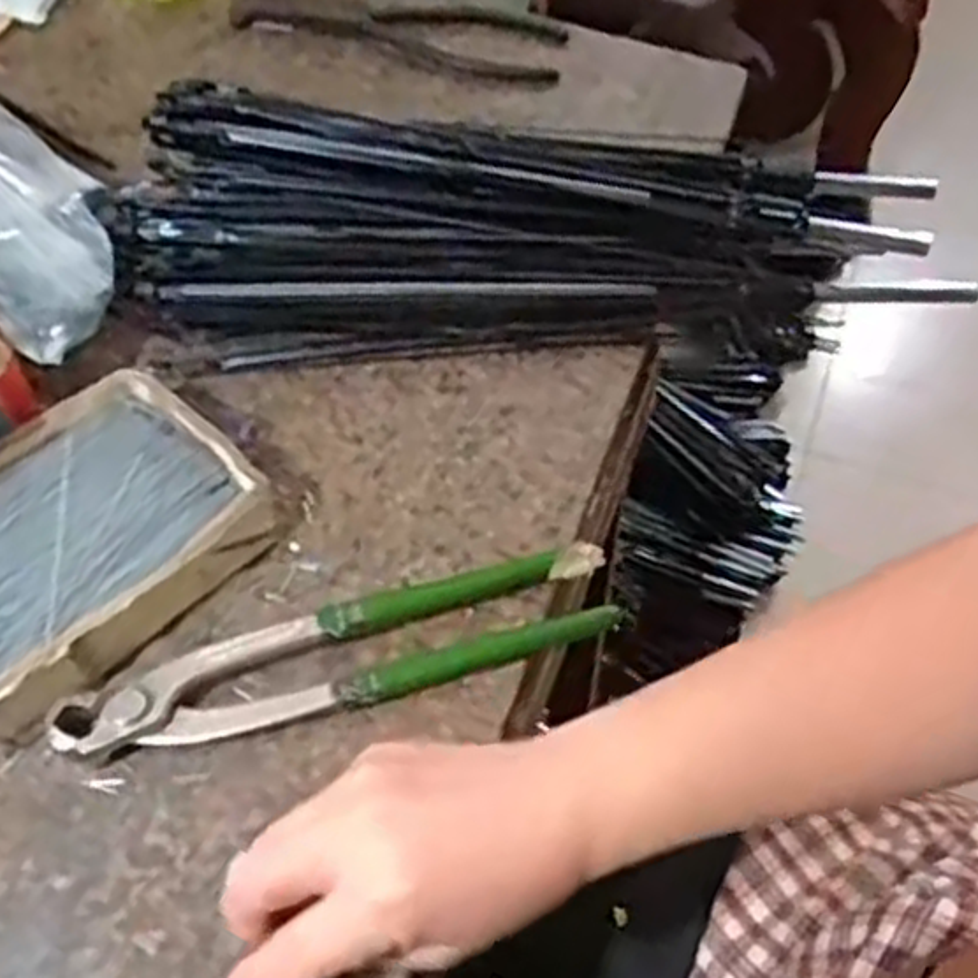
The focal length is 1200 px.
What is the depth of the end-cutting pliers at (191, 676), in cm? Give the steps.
Edges: (45, 722), (605, 562)
Real span parallel to the image plane ≈ 21.2 cm
Span in pixels = sqrt((605 - 45)^2 + (722 - 562)^2) = 582 px
Distance from the camera = focal length * real span / span in pixels = 1200 * 21.2 / 582 = 43.7 cm
